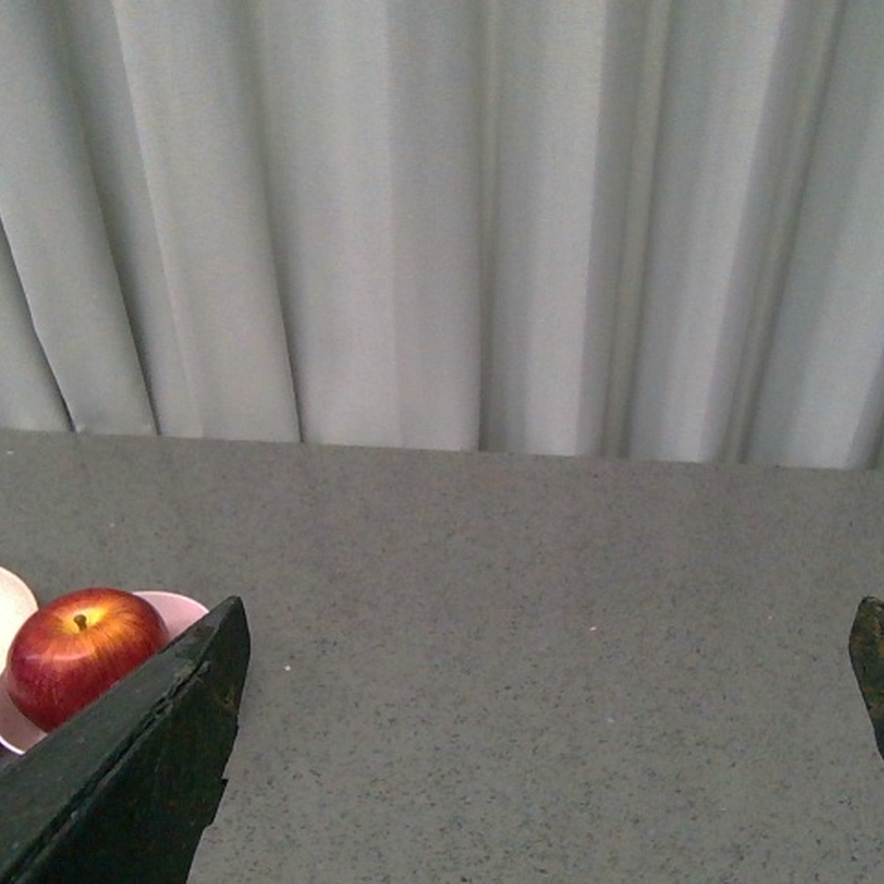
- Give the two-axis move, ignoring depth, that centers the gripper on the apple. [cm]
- left by 21.8 cm, then down by 20.9 cm
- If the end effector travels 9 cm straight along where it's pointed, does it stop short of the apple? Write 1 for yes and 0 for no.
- 1
